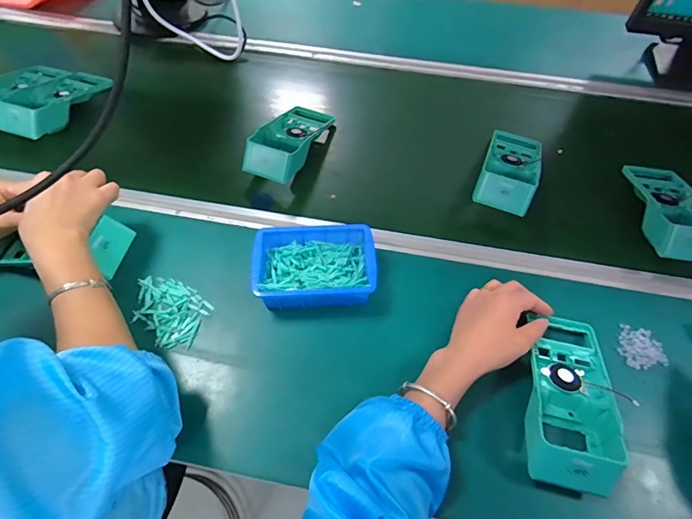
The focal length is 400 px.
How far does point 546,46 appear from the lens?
0.923 metres

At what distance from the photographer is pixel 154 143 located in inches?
33.14

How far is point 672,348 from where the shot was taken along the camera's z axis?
0.474 metres

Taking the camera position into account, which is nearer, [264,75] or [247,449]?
[247,449]

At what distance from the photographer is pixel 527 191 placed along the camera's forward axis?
0.560 metres

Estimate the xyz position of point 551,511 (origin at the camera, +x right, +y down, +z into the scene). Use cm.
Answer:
(20.3, 24.9, 39.5)

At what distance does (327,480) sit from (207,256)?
1.084 feet

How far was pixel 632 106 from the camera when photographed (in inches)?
29.74

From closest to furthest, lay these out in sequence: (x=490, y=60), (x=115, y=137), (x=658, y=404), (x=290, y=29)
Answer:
(x=658, y=404) → (x=115, y=137) → (x=490, y=60) → (x=290, y=29)

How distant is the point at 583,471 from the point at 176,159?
34.36 inches

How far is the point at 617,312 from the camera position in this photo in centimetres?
50.4

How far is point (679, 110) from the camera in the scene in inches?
29.00

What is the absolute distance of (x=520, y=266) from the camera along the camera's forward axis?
53.8cm

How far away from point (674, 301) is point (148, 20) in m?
1.068

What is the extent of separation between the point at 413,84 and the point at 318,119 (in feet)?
0.910

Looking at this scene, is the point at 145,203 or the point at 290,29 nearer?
the point at 145,203

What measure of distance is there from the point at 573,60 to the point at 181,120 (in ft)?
2.851

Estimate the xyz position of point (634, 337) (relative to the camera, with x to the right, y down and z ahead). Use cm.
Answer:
(34.9, 9.4, 48.4)

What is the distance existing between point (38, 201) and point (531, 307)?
1.819ft

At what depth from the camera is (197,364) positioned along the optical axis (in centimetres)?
47.2

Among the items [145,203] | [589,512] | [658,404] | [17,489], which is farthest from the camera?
[145,203]

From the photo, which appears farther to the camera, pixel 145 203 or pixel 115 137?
pixel 115 137

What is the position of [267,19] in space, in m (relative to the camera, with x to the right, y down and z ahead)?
(-0.299, -0.913, 1.522)
